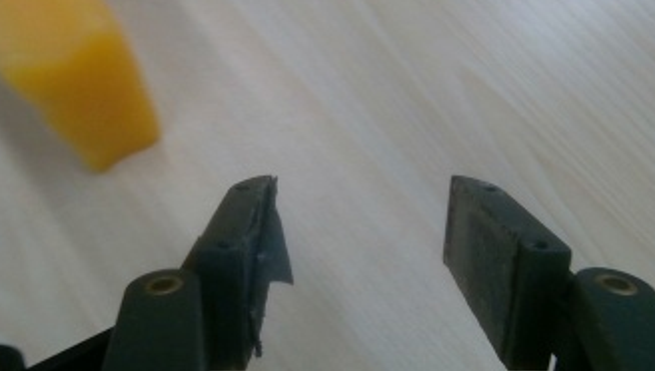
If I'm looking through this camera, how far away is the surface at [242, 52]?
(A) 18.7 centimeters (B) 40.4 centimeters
(A) 18.7 centimeters
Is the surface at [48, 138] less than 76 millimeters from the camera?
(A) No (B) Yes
(A) No
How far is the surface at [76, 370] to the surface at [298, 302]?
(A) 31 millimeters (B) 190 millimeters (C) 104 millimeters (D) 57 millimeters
(C) 104 millimeters
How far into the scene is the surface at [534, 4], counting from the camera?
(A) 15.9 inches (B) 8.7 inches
(B) 8.7 inches
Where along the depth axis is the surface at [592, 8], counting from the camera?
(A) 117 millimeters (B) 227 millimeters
(B) 227 millimeters
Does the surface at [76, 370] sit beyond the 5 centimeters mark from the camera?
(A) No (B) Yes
(B) Yes
